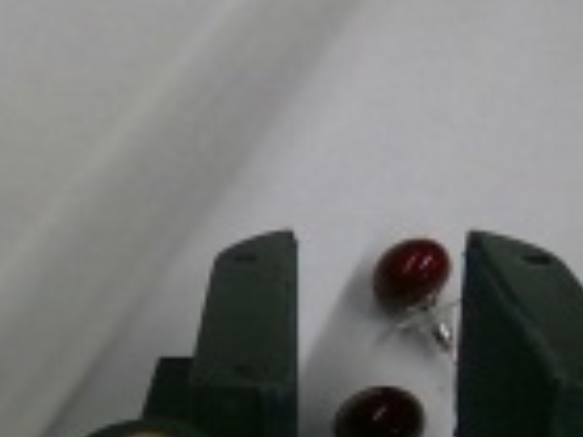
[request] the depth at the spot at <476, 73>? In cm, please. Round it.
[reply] 16 centimeters
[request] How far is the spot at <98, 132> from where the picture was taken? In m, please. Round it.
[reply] 0.14 meters
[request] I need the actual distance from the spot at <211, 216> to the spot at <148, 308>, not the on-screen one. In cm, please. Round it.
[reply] 2 centimeters
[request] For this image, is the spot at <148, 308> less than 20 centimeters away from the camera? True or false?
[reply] True
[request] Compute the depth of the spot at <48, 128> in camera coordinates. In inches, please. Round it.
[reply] 5 inches
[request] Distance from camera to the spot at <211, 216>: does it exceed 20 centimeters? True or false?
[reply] False
